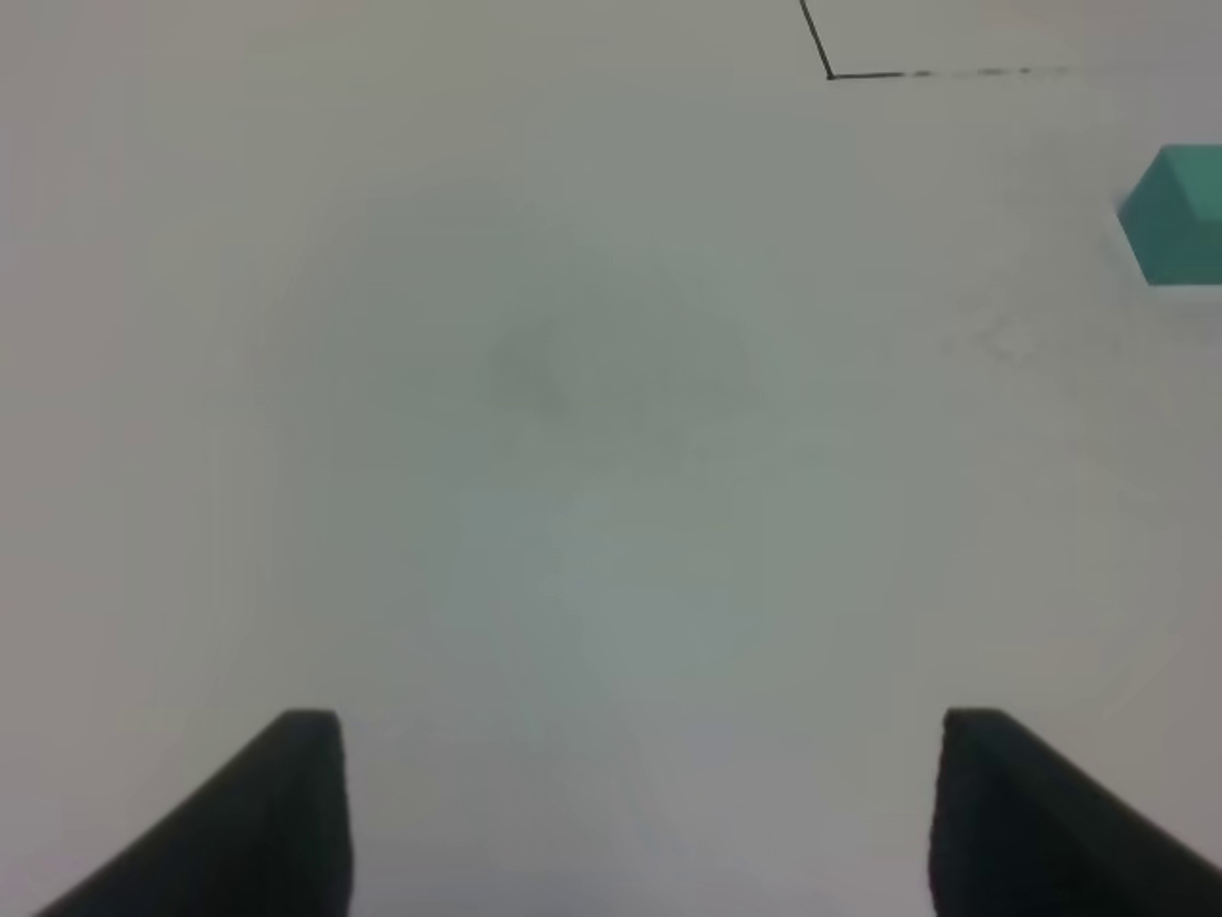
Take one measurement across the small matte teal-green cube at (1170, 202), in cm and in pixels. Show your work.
True size ≈ 5.4 cm
Opposite edges: (1170, 146), (1170, 283)
Apparent size = 283 − 146 = 137 px
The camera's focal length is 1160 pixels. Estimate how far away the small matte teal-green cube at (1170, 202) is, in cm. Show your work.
Depth = focal length × true size ÷ apparent size = 1160 × 5.4 ÷ 137 = 45.7 cm
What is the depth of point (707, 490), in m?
0.406
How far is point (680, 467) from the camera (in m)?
0.410
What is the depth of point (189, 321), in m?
0.427
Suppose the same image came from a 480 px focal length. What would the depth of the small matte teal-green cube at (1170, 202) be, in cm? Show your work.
Depth = focal length × true size ÷ apparent size = 480 × 5.4 ÷ 137 = 18.9 cm
